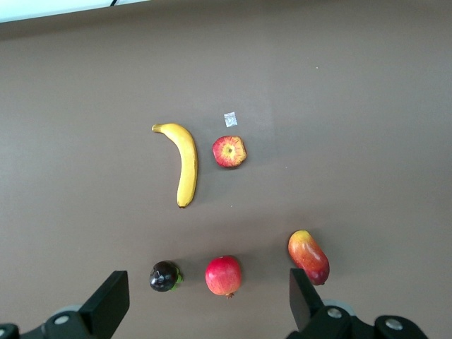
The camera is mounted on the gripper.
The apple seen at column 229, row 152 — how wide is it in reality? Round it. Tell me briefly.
Best guess: 0.07 m.
